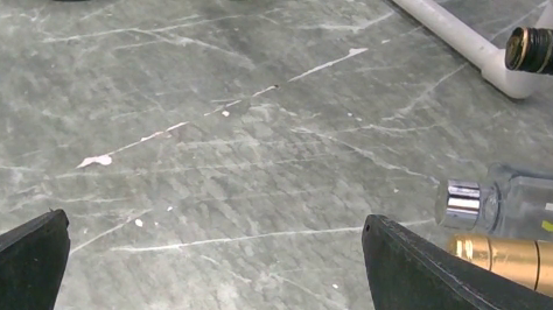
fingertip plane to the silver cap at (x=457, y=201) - 11.9cm
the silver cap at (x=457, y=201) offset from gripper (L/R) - right by 15.8cm
